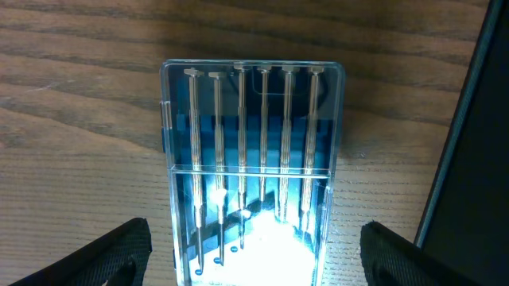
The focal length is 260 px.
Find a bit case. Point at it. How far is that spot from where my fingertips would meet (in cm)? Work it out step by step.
Where the fingertips would meet: pixel (253, 234), depth ≈ 9.5 cm
Bit case: pixel (251, 111), depth ≈ 10.8 cm
Forward = object depth - fingertip depth = 10.8 - 9.5 = 1.3 cm
Right of the fingertips ≈ -0.1 cm
Down from the fingertips ≈ -4.7 cm
Straight-line distance = √(forward² + right² + down²) = √(1.3² + (-0.1)² + (-4.7)²) = 4.9 cm
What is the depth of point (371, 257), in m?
0.09
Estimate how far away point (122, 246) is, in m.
0.08
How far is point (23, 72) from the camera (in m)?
0.12
